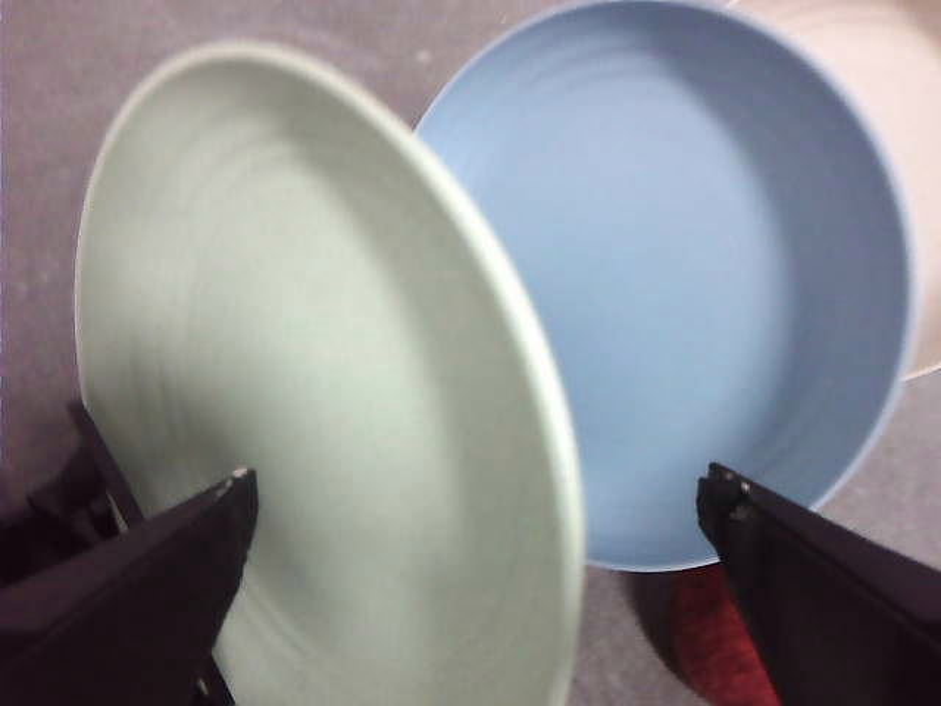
[request] what's the side-to-side gap from the fingers to the blue plate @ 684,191
Answer in centimeters.
[reply] 7.1 centimetres to the right
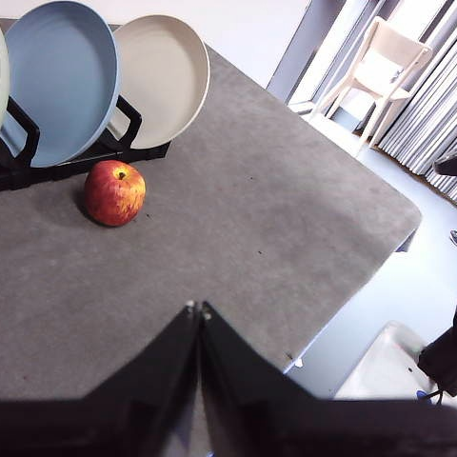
[request] what's the side-to-side gap from the fingers to the rack @ 2,171
Answer in centimeters.
[reply] 22.3 centimetres to the left
